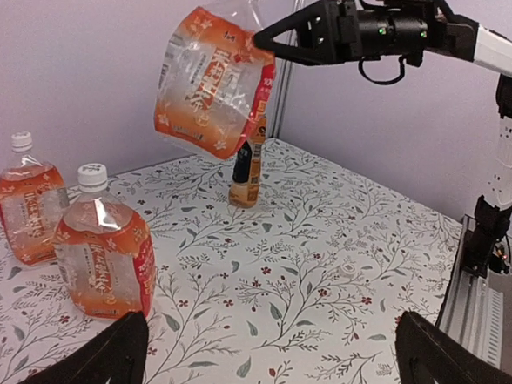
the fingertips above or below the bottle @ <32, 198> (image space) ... Below.
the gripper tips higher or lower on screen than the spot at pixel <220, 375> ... Higher.
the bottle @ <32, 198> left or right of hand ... Left.
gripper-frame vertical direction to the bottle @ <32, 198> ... Down.
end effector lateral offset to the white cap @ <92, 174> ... Left by 16.7 cm.
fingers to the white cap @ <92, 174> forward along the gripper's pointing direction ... 16.0 cm.
